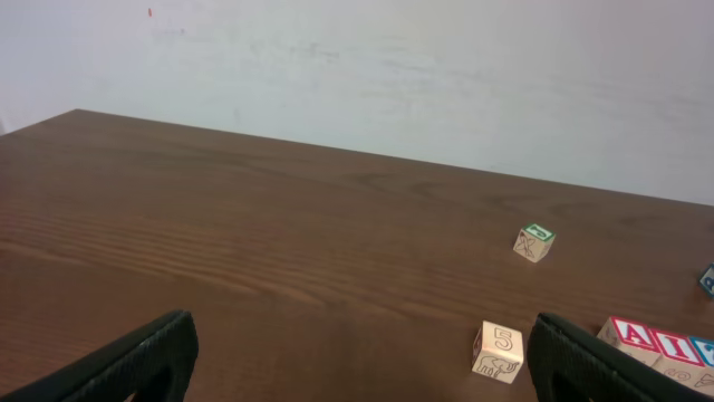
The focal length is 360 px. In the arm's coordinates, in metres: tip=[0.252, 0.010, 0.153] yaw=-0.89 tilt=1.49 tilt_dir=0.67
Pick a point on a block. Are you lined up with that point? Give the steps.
Block: pixel (497, 363)
Going straight down, the gripper lands: below the picture
Gap right in the picture ≈ 0.123 m
Gap up in the picture ≈ 0.102 m
Picture right, in the arm's axes = (cos(yaw), sin(yaw)) = (cos(-0.89), sin(-0.89)) = (0.629, -0.777)
Picture up, in the arm's axes = (-sin(yaw), cos(yaw)) = (0.777, 0.629)
Move = gap right × picture right + gap up × picture up = 0.123 × (0.629, -0.777) + 0.102 × (0.777, 0.629) = (0.157, -0.031) m
Goal = tip + move = (0.252, 0.010) + (0.157, -0.031) = (0.409, -0.021) m
Length of the move = √(0.157² + (-0.031)²) = 0.160 m
Lined up (within 0.02 m)? 0.160 ≥ 0.02, so no
